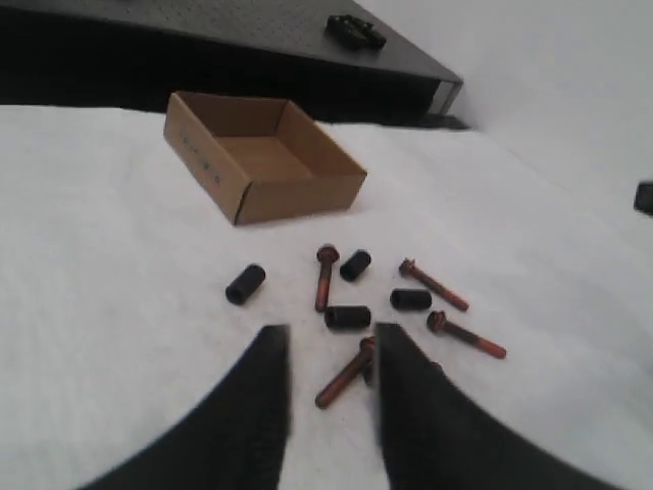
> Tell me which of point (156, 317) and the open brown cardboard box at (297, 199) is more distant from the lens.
the open brown cardboard box at (297, 199)
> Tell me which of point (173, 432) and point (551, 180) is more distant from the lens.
point (551, 180)
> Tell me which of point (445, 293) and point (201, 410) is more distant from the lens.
point (445, 293)
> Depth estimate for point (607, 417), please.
approximately 0.418 m
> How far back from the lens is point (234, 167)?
approximately 0.428 m
